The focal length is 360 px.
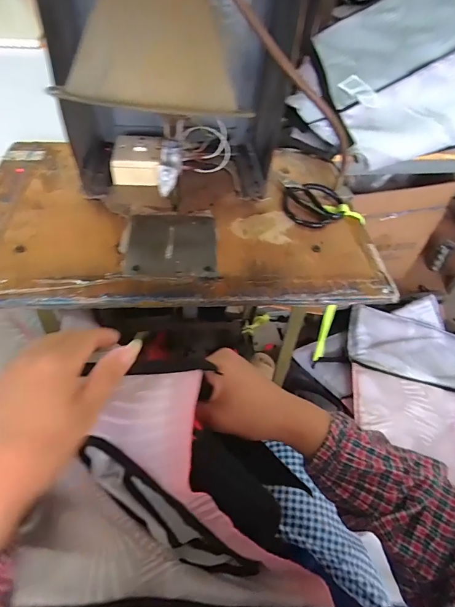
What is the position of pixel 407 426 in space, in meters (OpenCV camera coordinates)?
(0.515, 0.352, 1.021)

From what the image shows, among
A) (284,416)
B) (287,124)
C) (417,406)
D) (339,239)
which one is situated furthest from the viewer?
(417,406)

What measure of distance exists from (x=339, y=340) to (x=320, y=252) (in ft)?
2.50

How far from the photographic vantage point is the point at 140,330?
1217 mm

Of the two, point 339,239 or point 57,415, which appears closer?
point 57,415

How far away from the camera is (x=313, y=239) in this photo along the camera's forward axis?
0.56m

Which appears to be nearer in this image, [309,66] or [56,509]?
[56,509]

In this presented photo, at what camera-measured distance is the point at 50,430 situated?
0.784 feet

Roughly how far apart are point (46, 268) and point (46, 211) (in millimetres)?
124

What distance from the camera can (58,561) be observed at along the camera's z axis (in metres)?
0.38

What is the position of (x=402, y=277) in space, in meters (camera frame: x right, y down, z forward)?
(0.708, -0.103, 1.447)

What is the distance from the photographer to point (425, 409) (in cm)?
103.3

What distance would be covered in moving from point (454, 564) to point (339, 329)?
0.99 meters

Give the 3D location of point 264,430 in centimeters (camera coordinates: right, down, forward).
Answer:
(3.3, 11.1, 31.4)

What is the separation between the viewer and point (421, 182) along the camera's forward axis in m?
1.08

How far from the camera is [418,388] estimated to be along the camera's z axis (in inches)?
41.66

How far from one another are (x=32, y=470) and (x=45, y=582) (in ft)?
0.74

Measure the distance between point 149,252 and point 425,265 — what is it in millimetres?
1279

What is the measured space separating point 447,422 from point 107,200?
1.05 meters

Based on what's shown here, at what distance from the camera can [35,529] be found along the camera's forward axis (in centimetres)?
44.9

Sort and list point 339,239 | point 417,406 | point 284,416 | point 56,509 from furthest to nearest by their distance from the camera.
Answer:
point 417,406
point 339,239
point 56,509
point 284,416

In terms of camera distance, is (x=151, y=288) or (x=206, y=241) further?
(x=206, y=241)

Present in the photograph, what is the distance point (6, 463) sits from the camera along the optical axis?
8.68 inches
